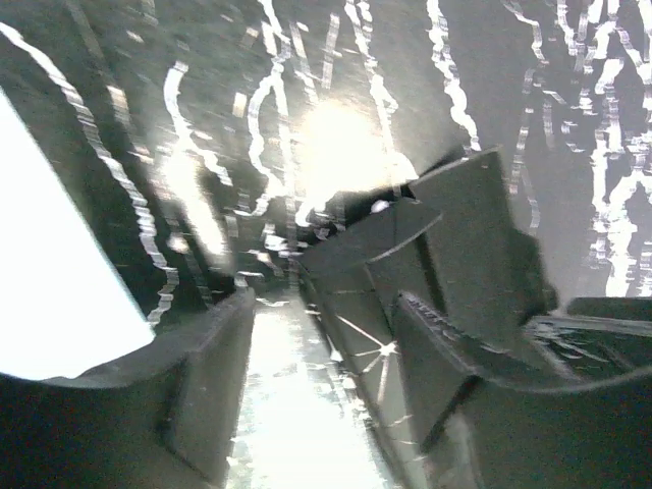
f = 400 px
### please estimate depth for pixel (485, 470)
(Unit: centimetres)
8.0

### pixel (193, 191) further than 8 cm from cam
Yes

### From the camera's viewpoint, is pixel (628, 121) closer in than pixel (79, 271)?
No

### Need depth of pixel (481, 255) from the camera. (Unit: centimetres)
18.9

### Depth order question: does pixel (138, 26) come after pixel (396, 296) going away from the camera?
No

